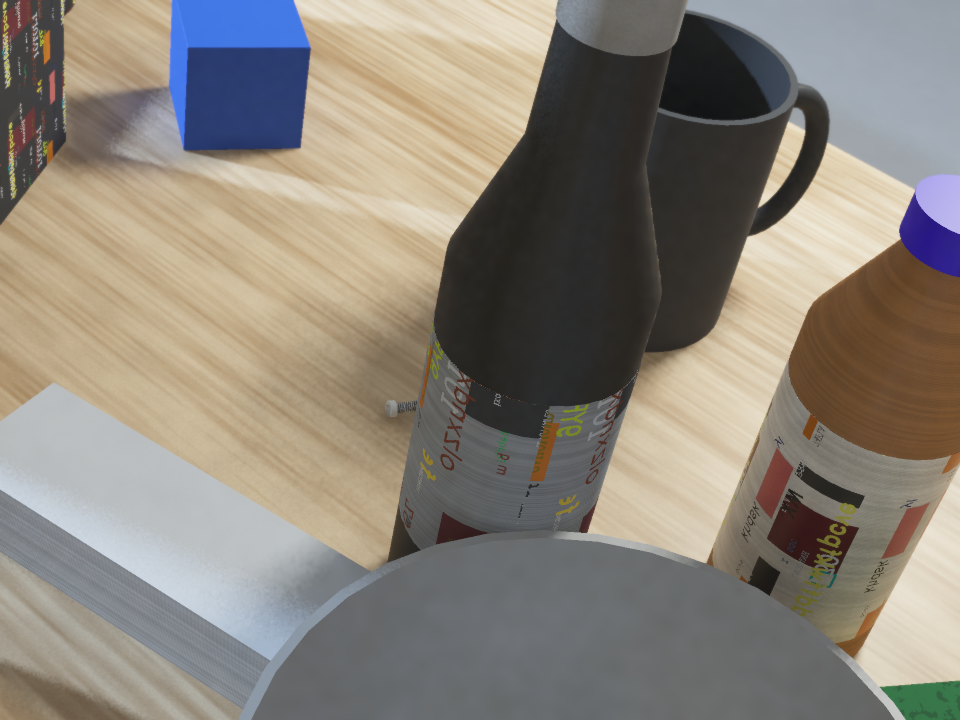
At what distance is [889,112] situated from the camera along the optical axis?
2.106m

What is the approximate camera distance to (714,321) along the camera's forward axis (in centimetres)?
62.2

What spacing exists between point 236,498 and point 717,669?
0.515 ft

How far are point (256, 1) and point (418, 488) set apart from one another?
30.1 centimetres

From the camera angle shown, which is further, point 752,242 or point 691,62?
point 752,242

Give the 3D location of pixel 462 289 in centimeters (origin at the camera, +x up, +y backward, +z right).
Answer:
(1.9, -39.5, -0.5)

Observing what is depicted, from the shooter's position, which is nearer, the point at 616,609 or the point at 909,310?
the point at 909,310

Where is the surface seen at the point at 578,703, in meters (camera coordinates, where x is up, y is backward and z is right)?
(-0.103, -0.449, 0.029)

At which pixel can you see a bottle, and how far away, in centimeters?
(546, 295), 38.3 centimeters

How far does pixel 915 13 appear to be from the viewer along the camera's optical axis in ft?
7.723

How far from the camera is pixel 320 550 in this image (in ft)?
1.516

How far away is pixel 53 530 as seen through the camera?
0.455 m

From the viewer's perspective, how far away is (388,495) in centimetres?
52.6

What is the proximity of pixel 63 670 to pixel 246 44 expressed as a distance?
29.2cm

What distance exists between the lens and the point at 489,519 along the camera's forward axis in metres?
0.433

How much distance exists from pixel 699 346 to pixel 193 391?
0.679 ft

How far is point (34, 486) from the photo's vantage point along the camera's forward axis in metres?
0.462

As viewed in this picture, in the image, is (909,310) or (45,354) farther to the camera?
(45,354)
